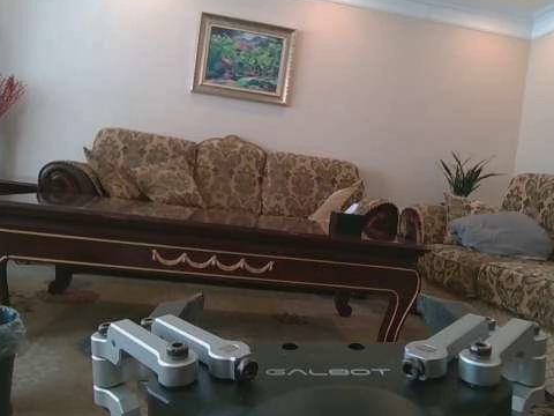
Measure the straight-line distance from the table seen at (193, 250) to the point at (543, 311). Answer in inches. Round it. around 52 in
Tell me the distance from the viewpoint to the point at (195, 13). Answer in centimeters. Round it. around 373 cm
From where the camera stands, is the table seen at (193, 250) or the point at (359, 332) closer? the table seen at (193, 250)
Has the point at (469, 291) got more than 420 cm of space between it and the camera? no
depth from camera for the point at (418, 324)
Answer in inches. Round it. around 100 in
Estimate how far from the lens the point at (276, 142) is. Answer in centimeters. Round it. around 388 cm
